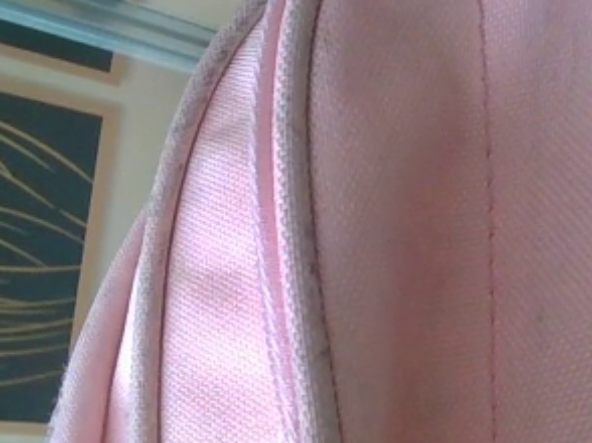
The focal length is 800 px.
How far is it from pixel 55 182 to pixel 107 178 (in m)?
0.05

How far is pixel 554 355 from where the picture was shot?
96 millimetres

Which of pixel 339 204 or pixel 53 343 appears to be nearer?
pixel 339 204

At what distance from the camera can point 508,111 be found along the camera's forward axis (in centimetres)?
10.9

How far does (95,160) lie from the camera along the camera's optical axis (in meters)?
0.80

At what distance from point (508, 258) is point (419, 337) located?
1.6 centimetres

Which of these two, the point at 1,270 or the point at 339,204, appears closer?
the point at 339,204

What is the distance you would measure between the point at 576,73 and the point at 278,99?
3.9 centimetres

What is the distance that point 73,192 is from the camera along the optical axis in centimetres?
78.7

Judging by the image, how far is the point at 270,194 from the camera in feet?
0.33

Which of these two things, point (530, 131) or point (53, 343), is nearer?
point (530, 131)

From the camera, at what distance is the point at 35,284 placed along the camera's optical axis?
2.503 ft

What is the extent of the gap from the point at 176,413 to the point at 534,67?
69mm

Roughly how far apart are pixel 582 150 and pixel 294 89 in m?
0.04

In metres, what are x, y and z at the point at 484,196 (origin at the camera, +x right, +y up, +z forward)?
(0.026, 0.003, 0.109)

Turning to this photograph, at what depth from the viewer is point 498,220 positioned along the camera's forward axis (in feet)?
0.35

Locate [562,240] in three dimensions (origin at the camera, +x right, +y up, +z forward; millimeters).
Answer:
(34, -2, 100)

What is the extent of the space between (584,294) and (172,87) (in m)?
0.77

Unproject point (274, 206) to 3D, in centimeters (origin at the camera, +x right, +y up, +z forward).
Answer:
(-0.3, 0.2, 9.8)

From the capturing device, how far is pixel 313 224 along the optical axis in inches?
3.82

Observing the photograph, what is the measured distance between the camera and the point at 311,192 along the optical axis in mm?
98
